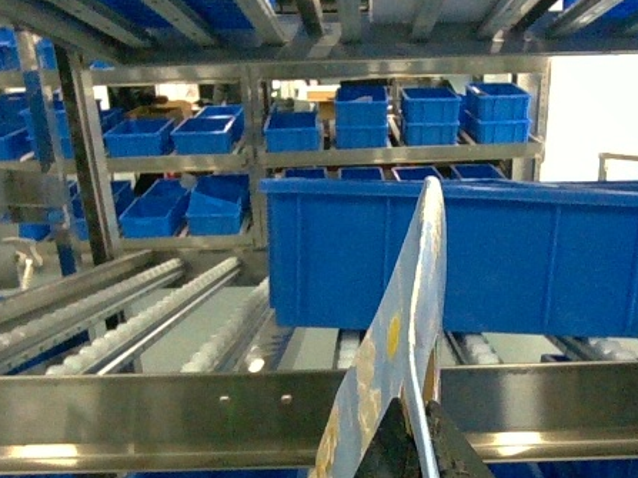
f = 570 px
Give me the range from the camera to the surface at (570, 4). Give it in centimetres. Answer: 111.4
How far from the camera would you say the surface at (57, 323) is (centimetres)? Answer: 93.1
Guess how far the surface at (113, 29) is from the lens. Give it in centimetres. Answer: 116.9
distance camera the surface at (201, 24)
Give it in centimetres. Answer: 119.3
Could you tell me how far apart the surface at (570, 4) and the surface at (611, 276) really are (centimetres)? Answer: 71.9
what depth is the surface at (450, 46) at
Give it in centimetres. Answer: 125.5
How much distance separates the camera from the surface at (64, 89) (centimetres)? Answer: 121.2
